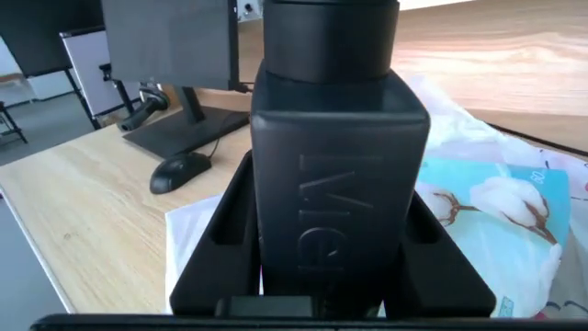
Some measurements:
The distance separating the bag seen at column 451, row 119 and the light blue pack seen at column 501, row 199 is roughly 4.4 inches.
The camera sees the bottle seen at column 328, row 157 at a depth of 2.3 inches.
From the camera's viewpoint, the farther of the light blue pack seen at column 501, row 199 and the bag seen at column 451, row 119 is the bag.
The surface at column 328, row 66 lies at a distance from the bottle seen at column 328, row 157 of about 0.7 inches.
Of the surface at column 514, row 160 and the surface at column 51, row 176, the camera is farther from the surface at column 51, row 176.
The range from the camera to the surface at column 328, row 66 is 2.4 inches.
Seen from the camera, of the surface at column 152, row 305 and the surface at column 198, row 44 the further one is the surface at column 198, row 44.
